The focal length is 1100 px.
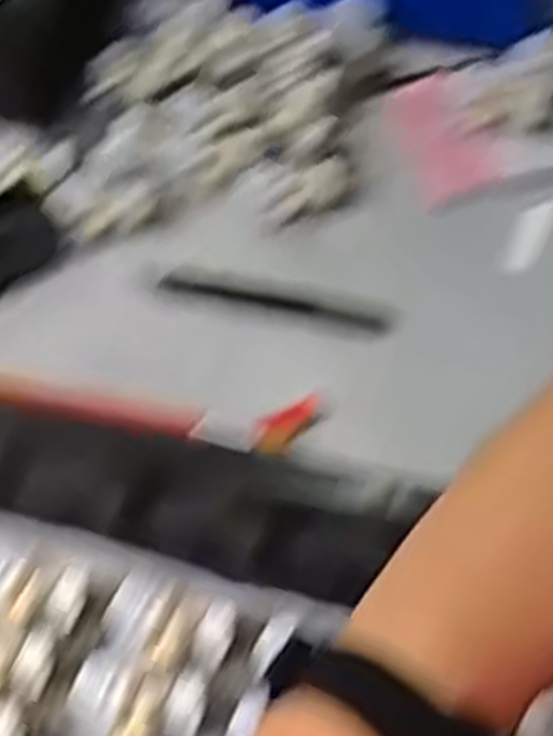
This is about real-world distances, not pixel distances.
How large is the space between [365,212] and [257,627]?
0.258m

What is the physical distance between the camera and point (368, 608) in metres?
0.302

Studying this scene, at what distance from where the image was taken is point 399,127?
2.072 feet

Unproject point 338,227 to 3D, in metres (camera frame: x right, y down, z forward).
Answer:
(0.032, -0.072, 0.601)

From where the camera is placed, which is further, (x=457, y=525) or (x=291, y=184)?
(x=291, y=184)

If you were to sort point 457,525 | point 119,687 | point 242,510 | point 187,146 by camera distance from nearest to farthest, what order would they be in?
1. point 457,525
2. point 119,687
3. point 242,510
4. point 187,146

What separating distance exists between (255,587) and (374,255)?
21.6cm

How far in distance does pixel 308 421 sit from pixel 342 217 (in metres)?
0.127

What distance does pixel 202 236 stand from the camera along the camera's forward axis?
1.949 feet

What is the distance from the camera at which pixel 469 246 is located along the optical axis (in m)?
0.602

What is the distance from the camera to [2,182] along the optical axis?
2.096 feet

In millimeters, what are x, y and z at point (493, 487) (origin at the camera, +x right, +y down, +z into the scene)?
(62, 35, 321)

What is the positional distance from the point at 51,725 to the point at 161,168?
0.340 m

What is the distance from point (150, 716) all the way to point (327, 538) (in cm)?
10.4

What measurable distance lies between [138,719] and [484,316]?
29.5 cm

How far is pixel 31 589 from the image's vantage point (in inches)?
17.17

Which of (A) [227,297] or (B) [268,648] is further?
(A) [227,297]

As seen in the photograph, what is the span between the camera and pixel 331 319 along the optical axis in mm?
572

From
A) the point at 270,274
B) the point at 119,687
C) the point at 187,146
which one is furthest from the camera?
the point at 187,146

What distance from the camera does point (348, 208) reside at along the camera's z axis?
23.92 inches

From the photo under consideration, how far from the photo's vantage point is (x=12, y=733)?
0.404 metres

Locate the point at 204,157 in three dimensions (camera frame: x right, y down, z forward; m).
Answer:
(-0.041, -0.117, 0.643)

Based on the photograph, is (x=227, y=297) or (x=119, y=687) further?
(x=227, y=297)
